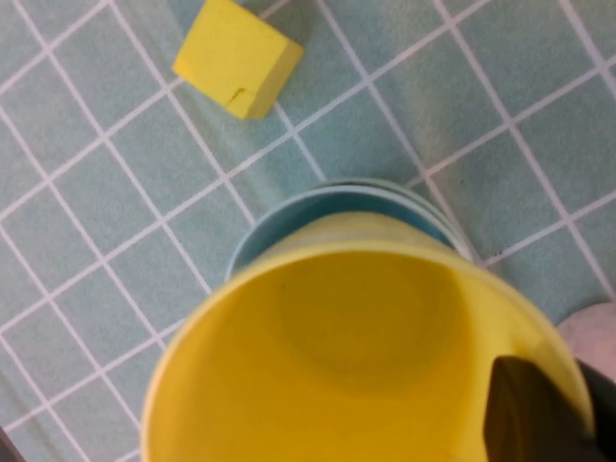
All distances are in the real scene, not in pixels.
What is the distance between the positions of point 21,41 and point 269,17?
124mm

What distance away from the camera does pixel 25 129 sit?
0.960ft

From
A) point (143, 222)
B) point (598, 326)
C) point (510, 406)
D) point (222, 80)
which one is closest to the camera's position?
point (510, 406)

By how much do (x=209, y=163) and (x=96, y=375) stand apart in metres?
0.134

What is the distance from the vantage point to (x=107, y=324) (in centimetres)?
30.8

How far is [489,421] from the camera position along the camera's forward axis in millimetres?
115

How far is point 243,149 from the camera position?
27.1cm

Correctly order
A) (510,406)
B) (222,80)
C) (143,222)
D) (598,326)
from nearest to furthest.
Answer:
(510,406) < (222,80) < (598,326) < (143,222)

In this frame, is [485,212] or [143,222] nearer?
[485,212]

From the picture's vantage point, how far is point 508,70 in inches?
9.54

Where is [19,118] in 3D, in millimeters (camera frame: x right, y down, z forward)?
(-140, -60, 292)

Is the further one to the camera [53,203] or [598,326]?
[53,203]

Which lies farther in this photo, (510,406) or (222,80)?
(222,80)

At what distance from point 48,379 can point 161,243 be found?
10.6 centimetres

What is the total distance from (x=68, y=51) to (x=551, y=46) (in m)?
0.216

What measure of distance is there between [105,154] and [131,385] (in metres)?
0.123

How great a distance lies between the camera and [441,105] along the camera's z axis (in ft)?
0.820

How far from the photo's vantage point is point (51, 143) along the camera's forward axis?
291 mm

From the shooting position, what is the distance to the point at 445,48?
245 millimetres

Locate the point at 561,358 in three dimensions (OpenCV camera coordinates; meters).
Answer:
(0.043, 0.020, 0.096)

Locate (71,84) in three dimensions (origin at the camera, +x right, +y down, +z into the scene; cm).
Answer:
(-11.0, -7.4, 28.2)

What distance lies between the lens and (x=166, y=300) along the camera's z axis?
0.298m

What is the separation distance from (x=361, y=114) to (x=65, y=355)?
20.3 cm
